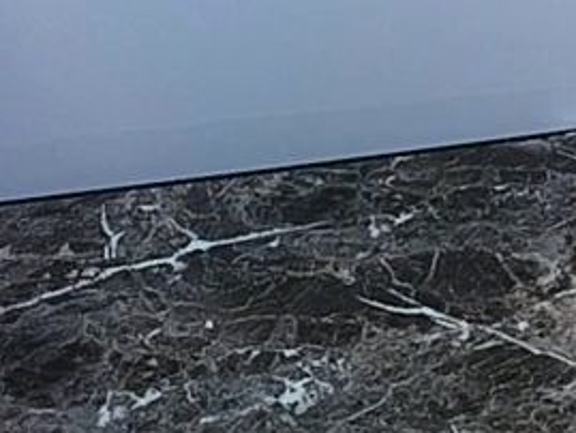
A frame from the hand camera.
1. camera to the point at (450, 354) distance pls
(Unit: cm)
Around 45.9 cm.
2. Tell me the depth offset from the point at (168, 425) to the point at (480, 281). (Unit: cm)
Around 9.1 cm.
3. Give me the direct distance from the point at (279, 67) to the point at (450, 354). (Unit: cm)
Around 28.7 cm.
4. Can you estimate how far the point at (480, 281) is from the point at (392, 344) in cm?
Around 9.0 cm.
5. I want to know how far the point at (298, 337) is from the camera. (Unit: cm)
Around 47.9 cm.
